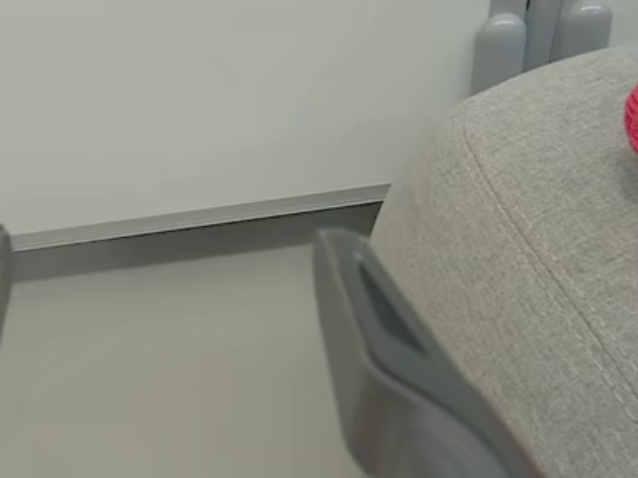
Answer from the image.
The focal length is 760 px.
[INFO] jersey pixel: can't see any jersey
[INFO] pixel of the seat: column 615, row 376
[INFO] depth of pixel column 126, row 107: 0.629m
